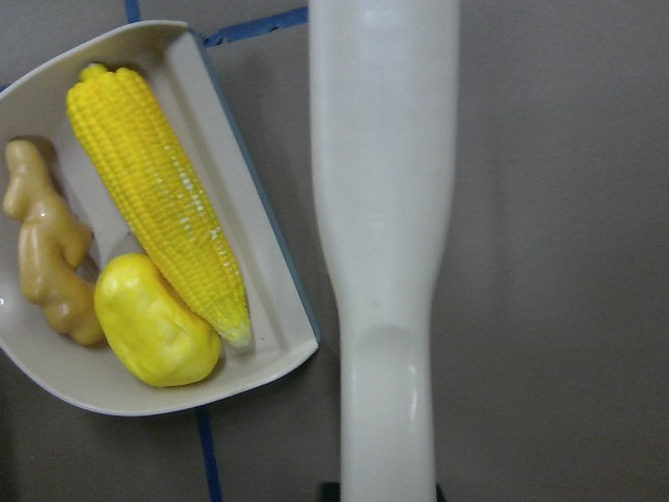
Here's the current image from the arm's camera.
Given pixel (179, 477) and pixel (532, 248), return the one farther from the camera.
[A] pixel (532, 248) [B] pixel (179, 477)
[B]

how far between pixel (648, 329) and pixel (47, 406)
[A] 43.1 cm [B] 66.7 cm
[A]

Say how far pixel (593, 362) is from pixel (30, 431).
[A] 28.0 cm [B] 42.1 cm [C] 18.7 cm [D] 63.2 cm
[B]

